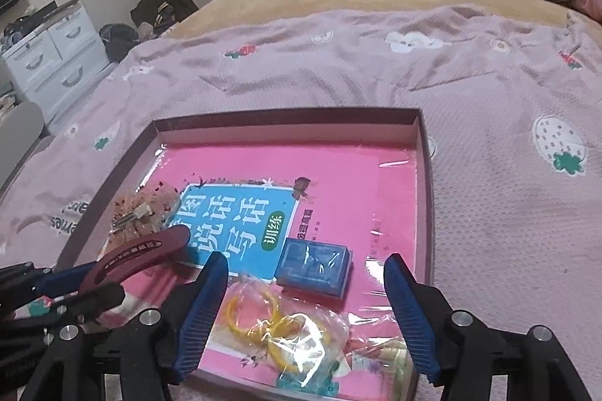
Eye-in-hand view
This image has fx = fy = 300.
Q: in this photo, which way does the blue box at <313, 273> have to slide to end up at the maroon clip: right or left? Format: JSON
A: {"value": "left"}
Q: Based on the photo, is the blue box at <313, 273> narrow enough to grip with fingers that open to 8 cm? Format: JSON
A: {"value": true}
